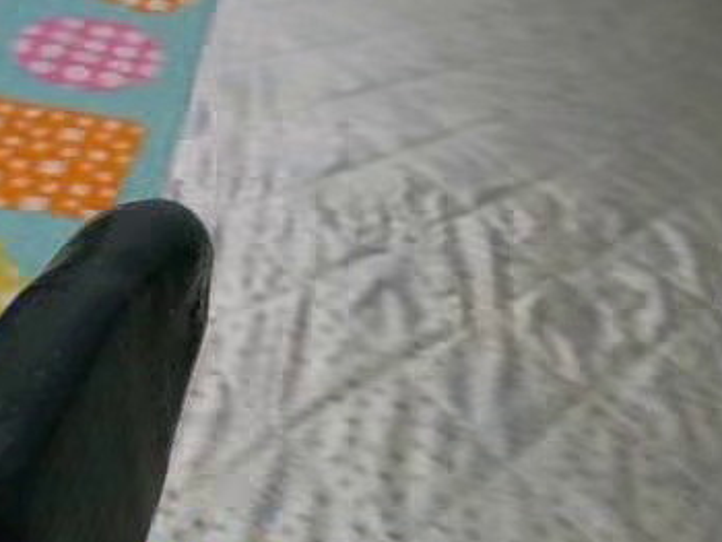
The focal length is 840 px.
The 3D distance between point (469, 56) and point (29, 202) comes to 533 millimetres.
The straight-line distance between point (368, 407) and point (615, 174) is 426 millimetres.
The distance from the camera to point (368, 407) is 517 millimetres.
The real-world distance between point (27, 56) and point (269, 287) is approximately 324 millimetres.
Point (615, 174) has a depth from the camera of 813 millimetres.
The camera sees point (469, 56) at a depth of 934 millimetres.
